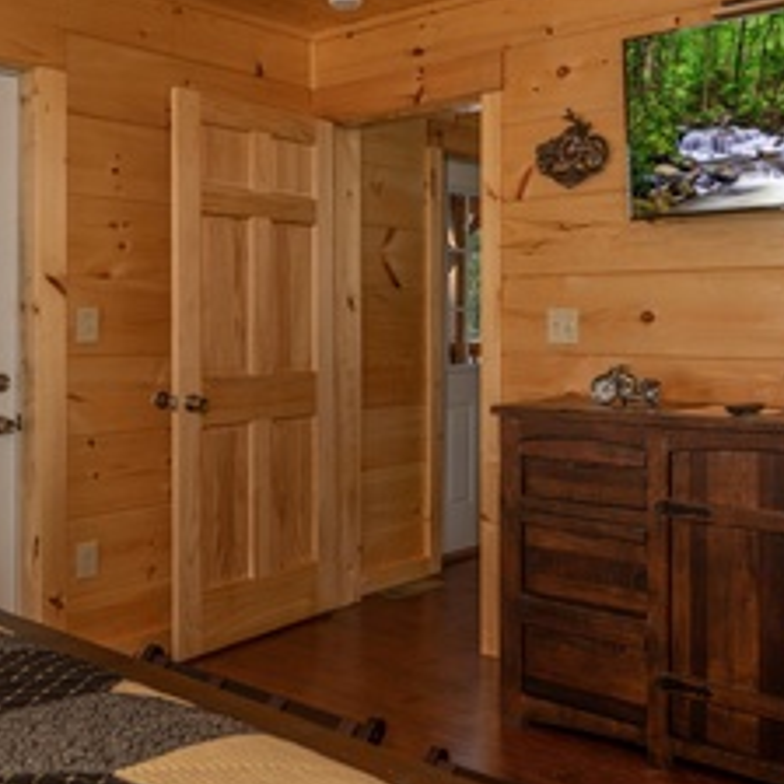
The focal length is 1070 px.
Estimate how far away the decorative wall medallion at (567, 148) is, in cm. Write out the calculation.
Edge pixels: (591, 123), (545, 178)
Real size ≈ 23.3 cm
Size in pixels = √((591 - 545)² + (178 - 123)²) = 72 px
Distance from the camera = focal length × real size / size in pixels = 1070 × 23.3 / 72 = 346.3 cm
